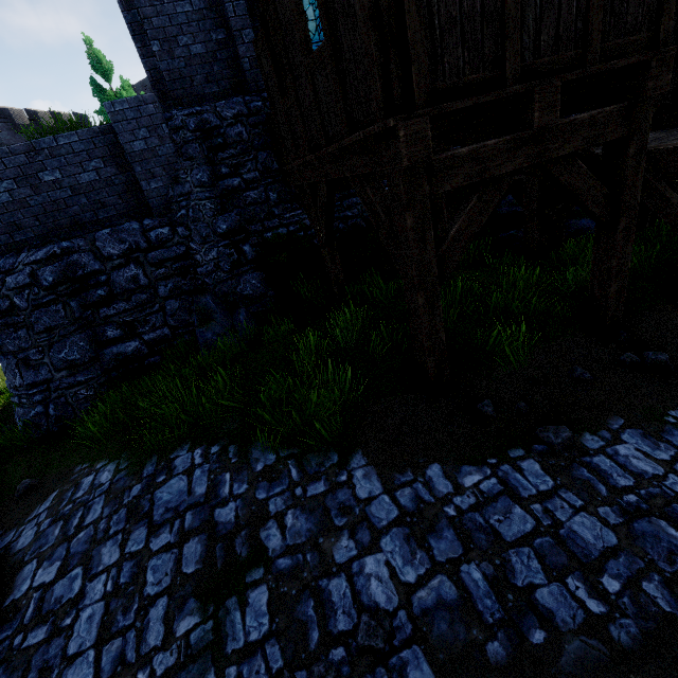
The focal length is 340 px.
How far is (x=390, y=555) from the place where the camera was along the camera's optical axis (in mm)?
2848

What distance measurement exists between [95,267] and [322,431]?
21.9 feet

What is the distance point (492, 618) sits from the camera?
2428 mm

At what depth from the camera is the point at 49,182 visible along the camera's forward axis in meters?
7.20

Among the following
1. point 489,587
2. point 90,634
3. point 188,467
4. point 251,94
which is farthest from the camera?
point 251,94

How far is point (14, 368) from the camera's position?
7.12m

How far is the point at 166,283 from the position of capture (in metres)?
7.83

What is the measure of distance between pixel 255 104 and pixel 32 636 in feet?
31.8

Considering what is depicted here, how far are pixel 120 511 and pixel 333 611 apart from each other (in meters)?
2.75

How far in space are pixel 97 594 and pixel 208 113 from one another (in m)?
8.91

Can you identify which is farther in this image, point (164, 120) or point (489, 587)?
point (164, 120)

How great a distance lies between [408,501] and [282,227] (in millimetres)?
7389

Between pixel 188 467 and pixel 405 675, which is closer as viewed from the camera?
pixel 405 675

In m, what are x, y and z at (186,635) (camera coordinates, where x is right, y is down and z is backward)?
(-1.23, 2.41, -2.75)

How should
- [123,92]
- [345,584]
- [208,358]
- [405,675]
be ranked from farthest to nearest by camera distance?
[123,92]
[208,358]
[345,584]
[405,675]

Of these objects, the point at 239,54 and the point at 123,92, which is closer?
the point at 239,54

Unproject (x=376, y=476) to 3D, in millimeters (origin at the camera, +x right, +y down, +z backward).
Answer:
(385, 1403, -3467)

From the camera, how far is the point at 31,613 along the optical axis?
10.6 ft

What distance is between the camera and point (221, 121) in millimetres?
7906

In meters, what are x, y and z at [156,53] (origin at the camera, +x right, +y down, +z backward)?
(-4.10, -6.41, -7.61)

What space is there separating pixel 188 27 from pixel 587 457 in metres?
10.9

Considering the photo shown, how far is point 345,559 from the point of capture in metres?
2.89

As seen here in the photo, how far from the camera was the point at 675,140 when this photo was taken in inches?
224
